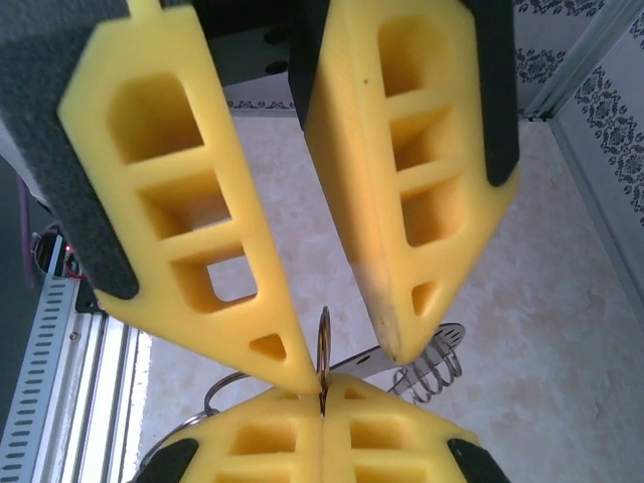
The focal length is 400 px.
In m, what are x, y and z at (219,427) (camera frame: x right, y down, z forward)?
(-0.018, 0.031, 0.068)

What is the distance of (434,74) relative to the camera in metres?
0.064

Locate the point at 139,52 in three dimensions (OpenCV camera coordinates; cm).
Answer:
(-2.3, -2.4, 5.0)

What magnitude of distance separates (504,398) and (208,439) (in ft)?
1.759

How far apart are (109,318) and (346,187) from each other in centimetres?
51.9

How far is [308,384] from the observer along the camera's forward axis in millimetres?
70

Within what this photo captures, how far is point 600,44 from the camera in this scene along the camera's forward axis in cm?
66.9

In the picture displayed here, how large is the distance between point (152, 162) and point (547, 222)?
711 mm

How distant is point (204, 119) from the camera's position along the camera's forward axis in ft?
0.175

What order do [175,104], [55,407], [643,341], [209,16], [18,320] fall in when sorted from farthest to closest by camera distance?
1. [643,341]
2. [18,320]
3. [55,407]
4. [209,16]
5. [175,104]

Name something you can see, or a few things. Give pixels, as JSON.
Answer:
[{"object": "keyring", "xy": [322, 341]}, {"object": "flat silvery strip", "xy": [368, 361]}]

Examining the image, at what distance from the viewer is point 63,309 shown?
19.80 inches

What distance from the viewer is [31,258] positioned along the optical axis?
0.528 m

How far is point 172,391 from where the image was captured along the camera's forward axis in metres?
0.472

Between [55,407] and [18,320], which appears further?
[18,320]

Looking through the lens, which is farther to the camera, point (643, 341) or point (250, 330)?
point (643, 341)

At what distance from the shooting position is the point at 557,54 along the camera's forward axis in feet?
2.318

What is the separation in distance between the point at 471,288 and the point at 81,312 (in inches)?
20.91
